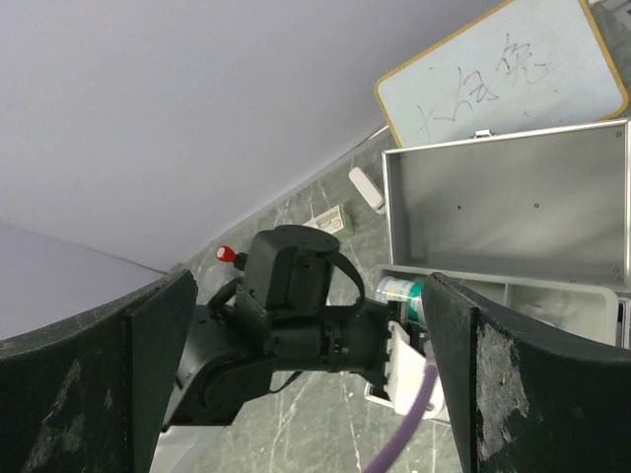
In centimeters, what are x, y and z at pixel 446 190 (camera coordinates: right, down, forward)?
(15.4, -5.4, 48.5)

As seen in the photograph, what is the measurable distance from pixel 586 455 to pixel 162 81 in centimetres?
71.7

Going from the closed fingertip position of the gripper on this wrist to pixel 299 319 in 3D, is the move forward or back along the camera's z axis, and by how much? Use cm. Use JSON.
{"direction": "forward", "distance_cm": 16.3}

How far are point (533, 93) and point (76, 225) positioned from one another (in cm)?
95.0

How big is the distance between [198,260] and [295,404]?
50.0 centimetres

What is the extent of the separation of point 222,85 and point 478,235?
485 millimetres

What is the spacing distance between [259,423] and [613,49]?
0.836 m

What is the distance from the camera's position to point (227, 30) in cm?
59.0

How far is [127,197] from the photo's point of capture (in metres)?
0.842

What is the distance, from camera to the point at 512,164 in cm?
42.7

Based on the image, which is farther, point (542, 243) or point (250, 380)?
point (542, 243)

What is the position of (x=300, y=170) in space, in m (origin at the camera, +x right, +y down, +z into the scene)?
(-0.051, -0.140, 0.868)

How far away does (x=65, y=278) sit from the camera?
0.879 metres

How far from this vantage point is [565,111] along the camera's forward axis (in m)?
0.532

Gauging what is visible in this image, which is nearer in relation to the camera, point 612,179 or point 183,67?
point 612,179

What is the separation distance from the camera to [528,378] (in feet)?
0.253

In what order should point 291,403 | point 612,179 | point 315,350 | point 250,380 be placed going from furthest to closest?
1. point 291,403
2. point 612,179
3. point 315,350
4. point 250,380

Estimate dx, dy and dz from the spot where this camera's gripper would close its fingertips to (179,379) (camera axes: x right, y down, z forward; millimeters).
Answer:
(-96, 85, 119)

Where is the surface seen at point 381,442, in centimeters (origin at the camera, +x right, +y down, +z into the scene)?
(8.5, 30.4, 55.9)

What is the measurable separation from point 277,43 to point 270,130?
17.7 centimetres

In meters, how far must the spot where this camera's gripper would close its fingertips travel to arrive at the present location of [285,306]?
0.158

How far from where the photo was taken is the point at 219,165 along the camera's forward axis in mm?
811

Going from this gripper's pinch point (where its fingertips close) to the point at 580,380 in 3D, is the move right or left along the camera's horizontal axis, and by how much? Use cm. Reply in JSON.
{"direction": "right", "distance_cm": 4.5}

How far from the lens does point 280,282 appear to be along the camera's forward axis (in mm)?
292

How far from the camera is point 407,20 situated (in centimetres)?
62.4

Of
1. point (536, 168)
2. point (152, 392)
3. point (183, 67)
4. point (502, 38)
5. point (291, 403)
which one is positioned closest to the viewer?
point (152, 392)

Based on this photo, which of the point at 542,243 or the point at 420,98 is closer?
the point at 542,243
